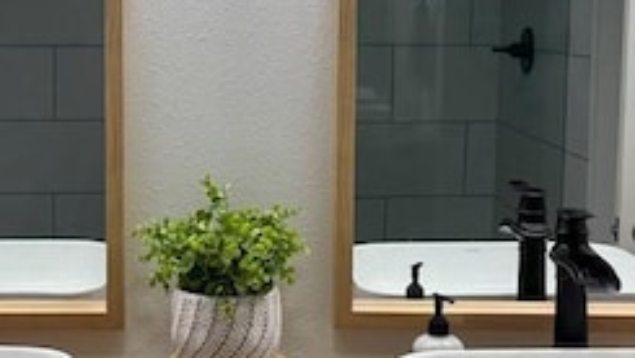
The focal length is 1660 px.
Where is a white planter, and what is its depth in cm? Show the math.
Pixel: (226, 330)
Edges: (172, 328), (278, 330)
Apparent size = sqrt((278 - 172)^2 + (330 - 328)^2) = 106 px
Physical size: about 13.0 cm
Distance from the camera = focal length * physical size / apparent size = 1660 * 13.0 / 106 = 203.6 cm
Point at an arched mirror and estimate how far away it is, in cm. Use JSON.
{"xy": [568, 1], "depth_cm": 214.6}
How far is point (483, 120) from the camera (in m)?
2.136
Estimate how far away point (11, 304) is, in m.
2.172
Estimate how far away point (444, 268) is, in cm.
217.1
